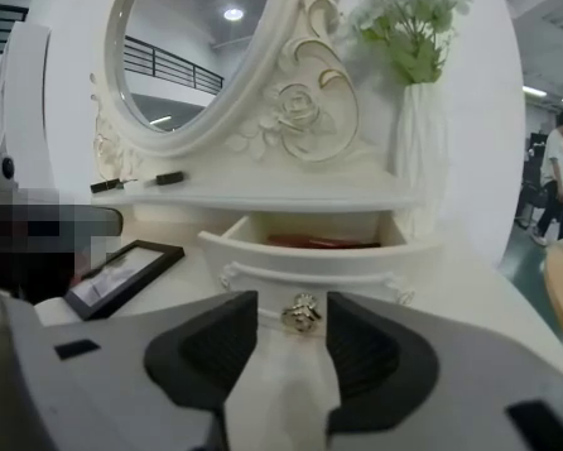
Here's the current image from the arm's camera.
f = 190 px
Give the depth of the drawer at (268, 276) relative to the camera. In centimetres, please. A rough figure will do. 12 cm.
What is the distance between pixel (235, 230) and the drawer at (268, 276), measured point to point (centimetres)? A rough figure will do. 6 cm.
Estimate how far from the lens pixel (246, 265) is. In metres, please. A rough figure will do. 0.13 m.
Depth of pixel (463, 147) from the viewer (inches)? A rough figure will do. 8 in.
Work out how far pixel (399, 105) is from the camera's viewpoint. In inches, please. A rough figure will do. 8 in.
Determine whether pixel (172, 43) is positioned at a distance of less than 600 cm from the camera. Yes.
